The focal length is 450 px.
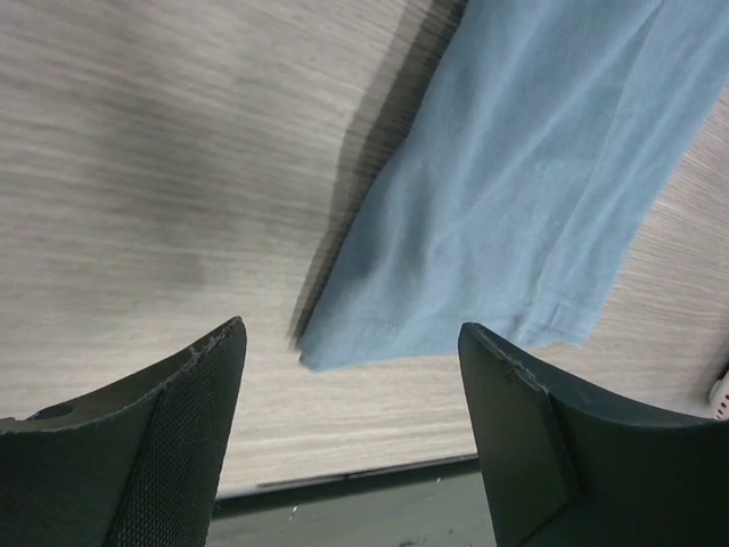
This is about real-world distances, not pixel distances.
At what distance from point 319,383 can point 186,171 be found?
115 mm

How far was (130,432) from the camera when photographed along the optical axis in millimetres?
73

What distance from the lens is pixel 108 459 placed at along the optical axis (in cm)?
6.7

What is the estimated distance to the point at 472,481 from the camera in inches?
12.69

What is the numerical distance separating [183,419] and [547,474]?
0.244 feet

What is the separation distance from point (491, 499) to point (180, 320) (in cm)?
12.0

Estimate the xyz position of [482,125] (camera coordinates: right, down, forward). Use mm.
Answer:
(49, -62, 185)

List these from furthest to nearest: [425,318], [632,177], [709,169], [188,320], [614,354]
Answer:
[614,354] > [709,169] > [632,177] > [425,318] > [188,320]

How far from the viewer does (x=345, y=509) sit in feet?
0.874

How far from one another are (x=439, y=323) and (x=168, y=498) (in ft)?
0.527

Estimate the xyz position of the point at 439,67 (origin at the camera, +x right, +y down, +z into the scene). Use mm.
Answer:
(27, -77, 164)

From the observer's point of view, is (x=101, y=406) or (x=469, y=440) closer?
(x=101, y=406)

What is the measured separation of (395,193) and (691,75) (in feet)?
0.603

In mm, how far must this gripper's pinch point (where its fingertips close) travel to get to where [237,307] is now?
52

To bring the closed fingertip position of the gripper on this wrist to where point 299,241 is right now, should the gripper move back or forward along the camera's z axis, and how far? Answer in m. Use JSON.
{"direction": "forward", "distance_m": 0.022}

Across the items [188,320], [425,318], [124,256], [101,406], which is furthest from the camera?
[425,318]

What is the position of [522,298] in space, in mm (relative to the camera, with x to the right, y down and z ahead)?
(88, 12, 252)

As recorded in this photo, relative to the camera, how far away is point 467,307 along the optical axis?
23.3cm

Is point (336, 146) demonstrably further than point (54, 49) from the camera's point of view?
Yes

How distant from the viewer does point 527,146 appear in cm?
20.3

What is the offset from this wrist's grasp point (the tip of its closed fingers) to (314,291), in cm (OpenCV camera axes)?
(-1.8, -1.2, 3.7)

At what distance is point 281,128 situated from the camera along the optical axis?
0.149m

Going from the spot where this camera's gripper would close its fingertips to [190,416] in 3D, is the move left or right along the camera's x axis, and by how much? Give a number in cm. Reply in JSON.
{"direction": "left", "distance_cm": 3.6}

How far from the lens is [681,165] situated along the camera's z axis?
0.878ft

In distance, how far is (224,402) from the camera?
126mm

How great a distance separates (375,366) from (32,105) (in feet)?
0.550

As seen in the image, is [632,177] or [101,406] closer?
[101,406]
